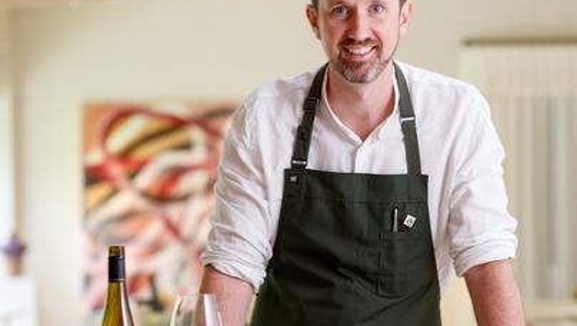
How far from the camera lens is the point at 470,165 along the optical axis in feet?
8.69

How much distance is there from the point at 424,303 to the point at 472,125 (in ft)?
1.16

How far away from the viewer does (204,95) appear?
36.9 ft

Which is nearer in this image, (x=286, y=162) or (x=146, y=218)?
(x=286, y=162)

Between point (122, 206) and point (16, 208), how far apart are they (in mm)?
855

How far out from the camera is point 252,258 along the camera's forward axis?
2610mm

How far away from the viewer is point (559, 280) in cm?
1071

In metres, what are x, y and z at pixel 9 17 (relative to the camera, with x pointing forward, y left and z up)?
(11.36, 2.22, 1.15)

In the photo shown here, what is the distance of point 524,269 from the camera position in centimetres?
1085

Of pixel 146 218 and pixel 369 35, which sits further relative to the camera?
pixel 146 218

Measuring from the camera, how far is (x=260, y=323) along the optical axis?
108 inches

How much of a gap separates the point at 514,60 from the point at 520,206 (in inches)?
44.4

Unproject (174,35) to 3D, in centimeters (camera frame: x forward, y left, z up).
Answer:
(1134, 91, 102)

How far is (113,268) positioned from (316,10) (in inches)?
26.5

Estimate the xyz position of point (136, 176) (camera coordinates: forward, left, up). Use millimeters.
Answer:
(11262, 1209, -108)

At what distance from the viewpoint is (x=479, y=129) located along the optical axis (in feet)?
8.82

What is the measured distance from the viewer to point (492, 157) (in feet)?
8.84

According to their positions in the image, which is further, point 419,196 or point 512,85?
point 512,85

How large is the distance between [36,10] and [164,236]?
2104 mm

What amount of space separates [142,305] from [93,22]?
4.73m

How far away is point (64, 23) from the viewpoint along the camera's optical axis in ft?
37.5
